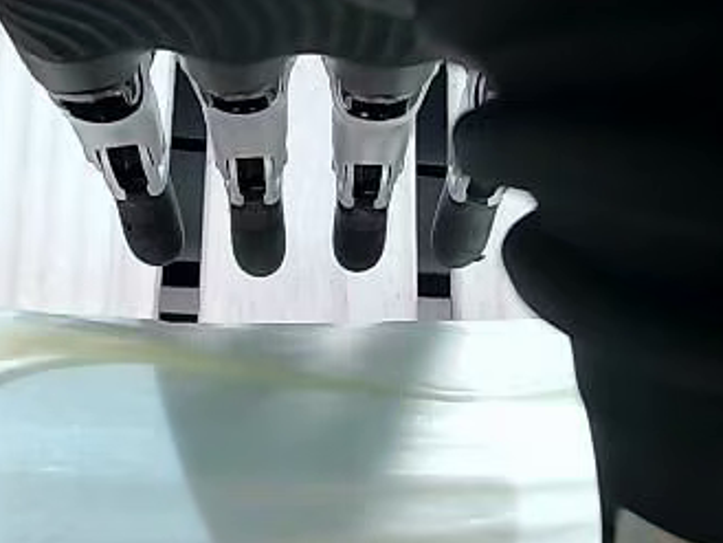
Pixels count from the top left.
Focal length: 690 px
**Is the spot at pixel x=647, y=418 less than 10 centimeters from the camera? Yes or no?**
Yes

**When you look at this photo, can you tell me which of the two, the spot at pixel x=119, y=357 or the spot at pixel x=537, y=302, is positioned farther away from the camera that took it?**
spot at pixel x=119, y=357

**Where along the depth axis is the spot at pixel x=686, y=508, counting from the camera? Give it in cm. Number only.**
6.5

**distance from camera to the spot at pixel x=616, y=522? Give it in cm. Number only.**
7.4

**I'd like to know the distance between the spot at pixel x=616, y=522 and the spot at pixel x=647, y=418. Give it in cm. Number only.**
1.6

